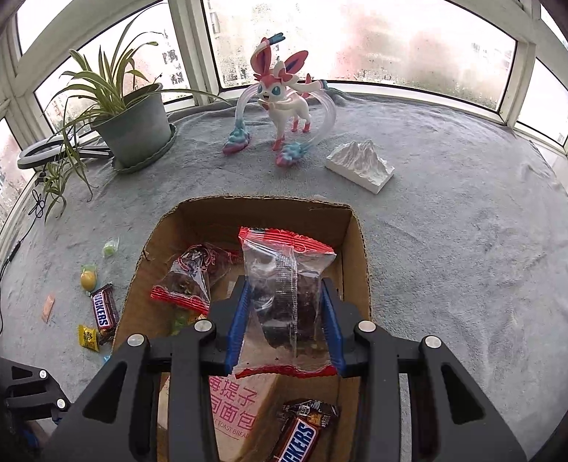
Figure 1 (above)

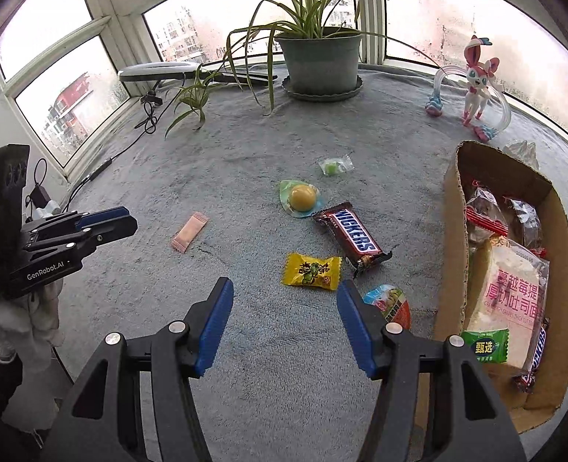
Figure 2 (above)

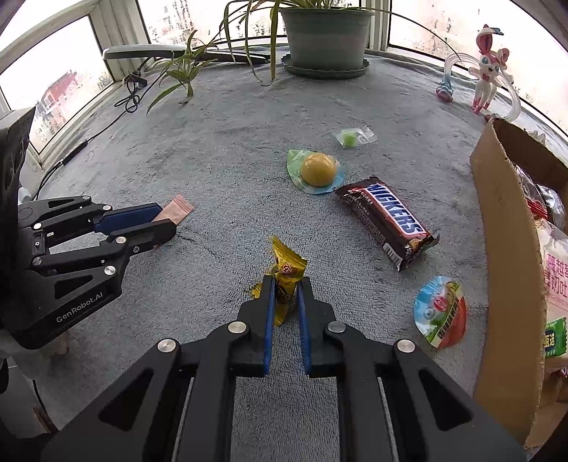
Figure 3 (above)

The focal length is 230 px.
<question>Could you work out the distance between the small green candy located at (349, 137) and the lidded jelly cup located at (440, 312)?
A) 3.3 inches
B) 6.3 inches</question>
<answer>B</answer>
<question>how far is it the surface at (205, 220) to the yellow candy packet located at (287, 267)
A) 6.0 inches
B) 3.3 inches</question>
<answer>B</answer>
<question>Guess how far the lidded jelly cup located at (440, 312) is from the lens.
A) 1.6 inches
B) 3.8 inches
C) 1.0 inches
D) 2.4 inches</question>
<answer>B</answer>
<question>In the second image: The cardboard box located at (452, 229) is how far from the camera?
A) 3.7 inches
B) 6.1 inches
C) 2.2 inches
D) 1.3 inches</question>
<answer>B</answer>
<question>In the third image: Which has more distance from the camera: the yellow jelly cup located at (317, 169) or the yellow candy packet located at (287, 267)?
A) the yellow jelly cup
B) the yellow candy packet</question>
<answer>A</answer>
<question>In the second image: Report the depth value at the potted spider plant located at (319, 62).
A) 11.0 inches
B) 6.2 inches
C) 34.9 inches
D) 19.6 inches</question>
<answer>A</answer>
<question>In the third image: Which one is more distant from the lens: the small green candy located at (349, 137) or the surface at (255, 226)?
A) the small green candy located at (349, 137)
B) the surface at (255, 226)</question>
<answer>A</answer>
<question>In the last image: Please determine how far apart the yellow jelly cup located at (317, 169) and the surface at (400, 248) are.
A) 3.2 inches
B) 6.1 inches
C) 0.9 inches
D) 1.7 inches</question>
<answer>A</answer>
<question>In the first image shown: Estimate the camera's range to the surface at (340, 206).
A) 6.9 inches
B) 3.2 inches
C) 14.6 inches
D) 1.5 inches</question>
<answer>A</answer>
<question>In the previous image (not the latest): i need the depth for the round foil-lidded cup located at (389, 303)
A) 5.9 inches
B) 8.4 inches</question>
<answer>A</answer>
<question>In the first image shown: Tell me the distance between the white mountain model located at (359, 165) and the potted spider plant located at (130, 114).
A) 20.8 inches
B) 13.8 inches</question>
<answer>B</answer>
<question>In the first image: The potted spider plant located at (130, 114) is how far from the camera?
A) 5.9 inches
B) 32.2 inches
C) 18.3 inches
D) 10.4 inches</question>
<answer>D</answer>
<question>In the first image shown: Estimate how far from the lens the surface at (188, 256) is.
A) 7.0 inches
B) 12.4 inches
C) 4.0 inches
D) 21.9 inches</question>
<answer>A</answer>
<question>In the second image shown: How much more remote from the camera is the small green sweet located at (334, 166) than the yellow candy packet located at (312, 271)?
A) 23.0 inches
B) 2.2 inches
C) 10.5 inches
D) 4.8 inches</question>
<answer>B</answer>
